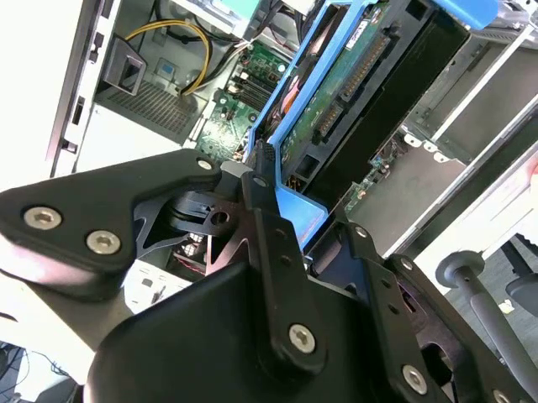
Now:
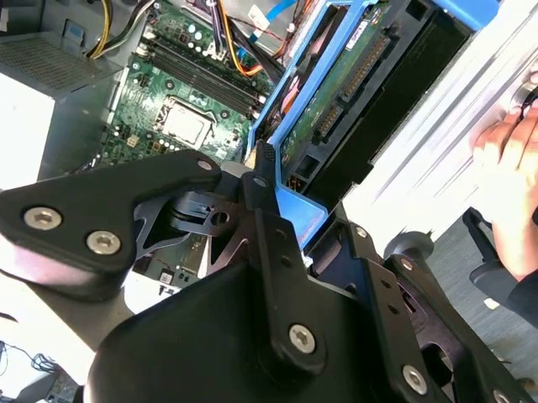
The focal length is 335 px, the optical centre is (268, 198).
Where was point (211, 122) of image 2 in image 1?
hidden
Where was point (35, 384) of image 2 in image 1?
[54, 387]
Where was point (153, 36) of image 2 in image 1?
[247, 76]
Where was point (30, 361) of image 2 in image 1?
[50, 365]
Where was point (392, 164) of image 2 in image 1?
hidden
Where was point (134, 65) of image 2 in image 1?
[222, 101]
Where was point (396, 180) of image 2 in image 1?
hidden
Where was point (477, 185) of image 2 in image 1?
[530, 208]
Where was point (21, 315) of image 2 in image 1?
on the gripper
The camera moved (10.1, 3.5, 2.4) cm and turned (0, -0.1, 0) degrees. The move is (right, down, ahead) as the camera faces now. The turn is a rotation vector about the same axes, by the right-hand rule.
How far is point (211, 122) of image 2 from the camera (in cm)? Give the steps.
Match in image 1: hidden, so can't triangulate
Depth by eye: about 42.5 cm
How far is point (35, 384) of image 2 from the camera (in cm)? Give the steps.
Match in image 1: (54, 387)
Lens distortion: small
Corrected for the turn = (54, 387) rotated by (0, 0.1, 0) degrees = (55, 387)
Parallax in x = 55 - 35 = 20 px
Pixels from centre = 55 - 268 = -213 px
Depth = (focal length * move right - pixels from centre * move ahead) / parallax = (335 * 10.1 - (-213) * 2.4) / 20 = (3383.5 - (-511.2)) / 20 = 3894.7 / 20 = 194.7 cm
